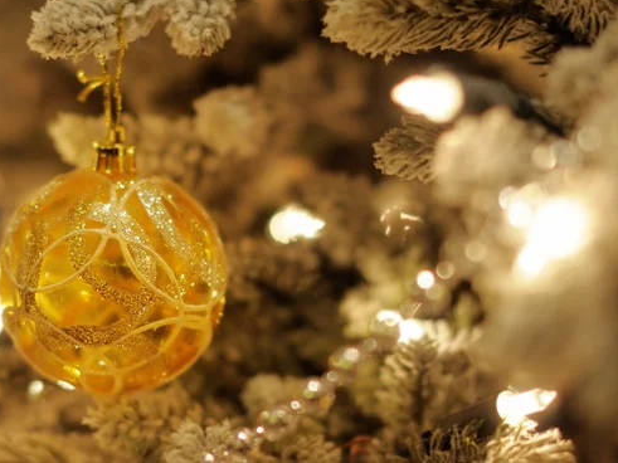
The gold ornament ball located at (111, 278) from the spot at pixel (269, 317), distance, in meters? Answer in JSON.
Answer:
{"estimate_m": 0.109}
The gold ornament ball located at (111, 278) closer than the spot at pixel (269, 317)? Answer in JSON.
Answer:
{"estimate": true}
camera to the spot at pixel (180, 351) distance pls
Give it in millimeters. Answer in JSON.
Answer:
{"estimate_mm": 385}
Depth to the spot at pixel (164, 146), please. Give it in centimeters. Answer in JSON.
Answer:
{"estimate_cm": 44.6}
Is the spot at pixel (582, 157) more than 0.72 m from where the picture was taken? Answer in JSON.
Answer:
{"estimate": false}
